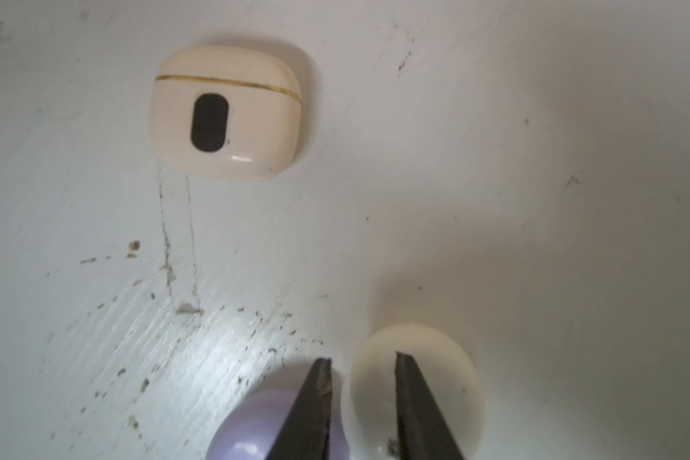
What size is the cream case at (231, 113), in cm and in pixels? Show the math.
True size ≈ 5.2 cm
Opposite edges: (151, 103), (299, 122)
Size in the image = √((299 − 151)² + (122 − 103)²) = 149 px
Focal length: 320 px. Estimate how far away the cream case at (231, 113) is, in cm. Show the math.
Depth = focal length × true size / size in the image = 320 × 5.2 / 149 = 11.2 cm
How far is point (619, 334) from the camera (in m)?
0.12
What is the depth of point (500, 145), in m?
0.13
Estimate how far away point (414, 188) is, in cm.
13.0
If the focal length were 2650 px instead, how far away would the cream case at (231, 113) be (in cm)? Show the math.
Depth = focal length × true size / size in the image = 2650 × 5.2 / 149 = 92.5 cm
